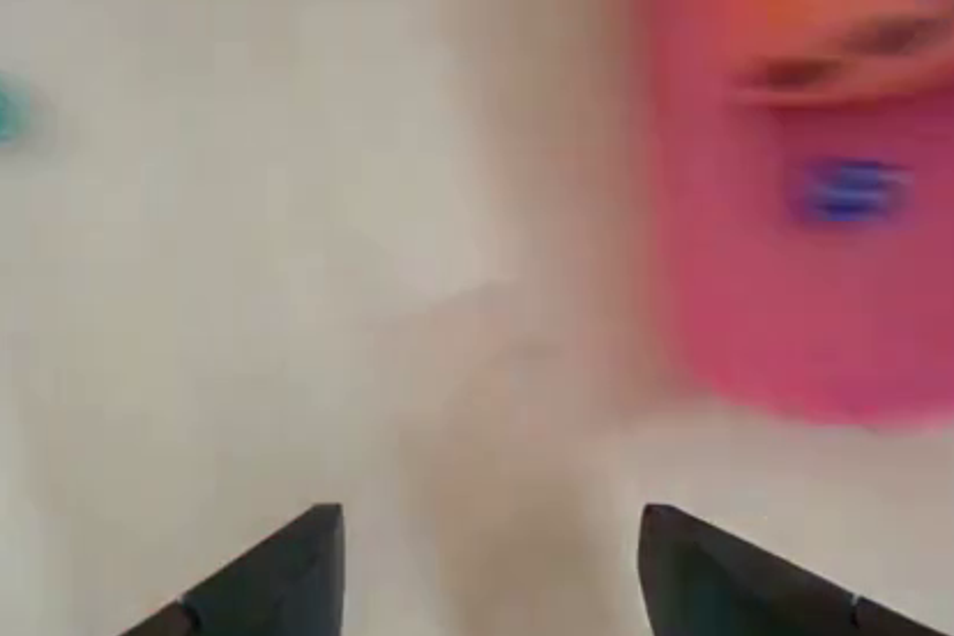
In which direction and by how much should the end effector translate sideways to align with the small blue die?
Answer:
right 98 mm
Looking down the gripper's axis, how far ahead of the tips is the small blue die?
Answer:
102 mm
In the wrist camera's image, what's the vertical gap between the small blue die and the gripper's pointing direction?
Answer:
up 44 mm
